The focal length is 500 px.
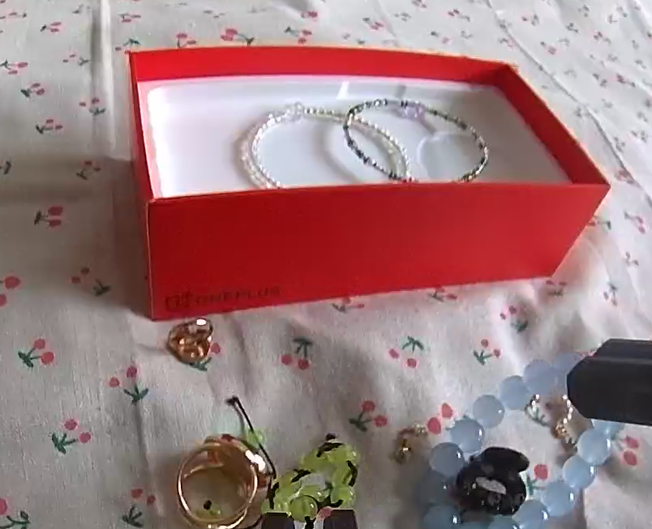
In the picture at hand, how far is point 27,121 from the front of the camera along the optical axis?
0.25 m

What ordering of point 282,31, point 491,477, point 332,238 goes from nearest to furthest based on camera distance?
point 491,477
point 332,238
point 282,31

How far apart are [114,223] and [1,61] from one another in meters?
0.14

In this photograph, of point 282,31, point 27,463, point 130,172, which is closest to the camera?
point 27,463

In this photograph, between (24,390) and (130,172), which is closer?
(24,390)

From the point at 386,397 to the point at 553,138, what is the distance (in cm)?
14.3

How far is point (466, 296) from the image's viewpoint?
0.24 m

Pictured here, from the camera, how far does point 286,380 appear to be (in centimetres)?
20.5

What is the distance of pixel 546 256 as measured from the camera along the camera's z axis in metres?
0.25

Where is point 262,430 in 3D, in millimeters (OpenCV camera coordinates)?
(-21, 54, 190)

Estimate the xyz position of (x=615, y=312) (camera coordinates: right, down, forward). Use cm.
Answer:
(13.6, 1.8, 25.9)

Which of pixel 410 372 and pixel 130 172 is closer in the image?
pixel 410 372

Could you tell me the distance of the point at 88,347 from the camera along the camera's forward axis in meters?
0.19

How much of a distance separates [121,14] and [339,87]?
0.16 metres

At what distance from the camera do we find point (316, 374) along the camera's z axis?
20.8cm

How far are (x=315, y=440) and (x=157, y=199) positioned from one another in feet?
0.30

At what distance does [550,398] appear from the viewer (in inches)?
8.75

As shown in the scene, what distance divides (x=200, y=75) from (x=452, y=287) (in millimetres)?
138

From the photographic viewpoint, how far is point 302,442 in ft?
0.62

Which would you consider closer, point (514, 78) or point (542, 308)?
point (542, 308)

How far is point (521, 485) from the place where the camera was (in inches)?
7.19

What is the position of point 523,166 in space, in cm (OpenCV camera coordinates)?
(8.7, -4.6, 25.6)

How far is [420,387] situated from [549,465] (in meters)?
0.06
